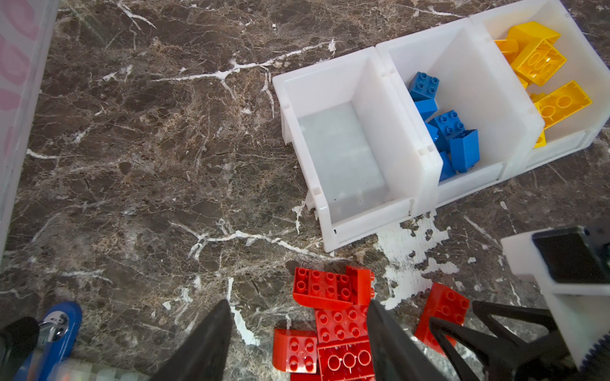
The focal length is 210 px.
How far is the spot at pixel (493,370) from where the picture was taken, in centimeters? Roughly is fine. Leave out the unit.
15
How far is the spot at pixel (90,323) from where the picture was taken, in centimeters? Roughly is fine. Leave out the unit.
24
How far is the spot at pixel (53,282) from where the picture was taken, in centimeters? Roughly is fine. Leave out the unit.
25
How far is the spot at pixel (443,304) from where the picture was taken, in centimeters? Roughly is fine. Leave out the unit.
24
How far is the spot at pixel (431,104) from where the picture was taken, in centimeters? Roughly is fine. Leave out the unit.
27
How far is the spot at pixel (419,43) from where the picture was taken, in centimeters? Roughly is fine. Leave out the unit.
24
